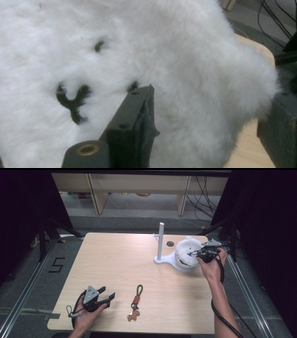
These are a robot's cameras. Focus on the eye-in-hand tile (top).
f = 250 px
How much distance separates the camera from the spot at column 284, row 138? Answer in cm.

I'd say 8 centimetres.

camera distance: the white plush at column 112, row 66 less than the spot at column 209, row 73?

No.

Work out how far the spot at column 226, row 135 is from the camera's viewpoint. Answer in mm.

I'd estimate 96 millimetres.

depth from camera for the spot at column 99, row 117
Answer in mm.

Roughly 118 millimetres.

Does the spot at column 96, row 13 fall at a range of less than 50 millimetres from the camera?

No.

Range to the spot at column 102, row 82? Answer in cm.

I'd estimate 12 centimetres.

